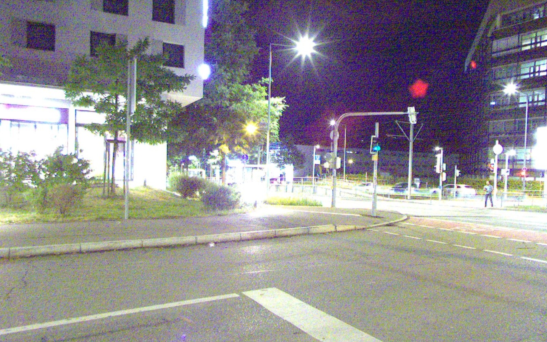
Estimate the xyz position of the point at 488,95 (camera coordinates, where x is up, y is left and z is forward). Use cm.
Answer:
(1091, -3214, 6174)

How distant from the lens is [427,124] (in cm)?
3843

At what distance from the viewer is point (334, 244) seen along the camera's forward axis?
8119mm

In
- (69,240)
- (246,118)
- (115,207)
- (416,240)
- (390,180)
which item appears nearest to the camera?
(69,240)

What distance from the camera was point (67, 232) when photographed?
23.8 ft

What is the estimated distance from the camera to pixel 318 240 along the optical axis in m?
8.56

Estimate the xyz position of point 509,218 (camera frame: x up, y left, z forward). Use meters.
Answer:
(-1.74, -8.92, 15.62)

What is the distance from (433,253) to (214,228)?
14.8 ft

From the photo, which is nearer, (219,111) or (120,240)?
(120,240)

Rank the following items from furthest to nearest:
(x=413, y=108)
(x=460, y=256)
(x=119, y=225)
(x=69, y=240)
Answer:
1. (x=413, y=108)
2. (x=119, y=225)
3. (x=460, y=256)
4. (x=69, y=240)

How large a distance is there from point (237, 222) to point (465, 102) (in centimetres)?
8427

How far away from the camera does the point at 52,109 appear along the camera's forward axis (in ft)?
60.6

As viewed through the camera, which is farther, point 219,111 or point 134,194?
point 219,111

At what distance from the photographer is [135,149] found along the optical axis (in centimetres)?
2041

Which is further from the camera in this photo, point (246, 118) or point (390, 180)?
point (390, 180)

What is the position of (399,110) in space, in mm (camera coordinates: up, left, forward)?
(3603, -7757, 25114)

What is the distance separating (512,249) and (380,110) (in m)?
16.7

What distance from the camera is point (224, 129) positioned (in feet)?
101

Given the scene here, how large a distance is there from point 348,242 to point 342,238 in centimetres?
68

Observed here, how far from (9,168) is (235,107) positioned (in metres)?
20.0

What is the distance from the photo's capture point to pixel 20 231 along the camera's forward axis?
276 inches

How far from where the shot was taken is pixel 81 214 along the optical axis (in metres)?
9.29

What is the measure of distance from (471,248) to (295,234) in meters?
3.63
